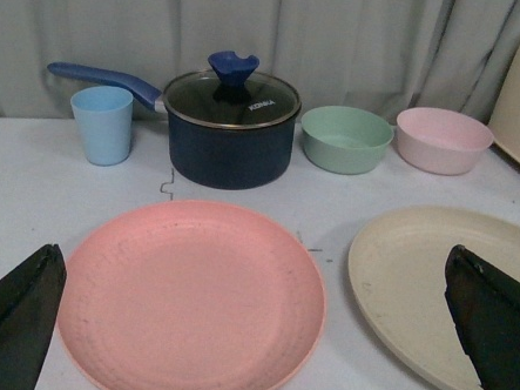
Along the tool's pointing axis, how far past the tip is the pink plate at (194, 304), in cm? 21.8 centimetres.
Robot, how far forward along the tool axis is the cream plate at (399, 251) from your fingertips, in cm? 27.7 centimetres.
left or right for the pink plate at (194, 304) Left.
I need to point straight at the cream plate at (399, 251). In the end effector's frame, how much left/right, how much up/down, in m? 0.189 metres right, 0.253 metres down.
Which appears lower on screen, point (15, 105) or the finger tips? The finger tips.
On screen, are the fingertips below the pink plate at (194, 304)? No.
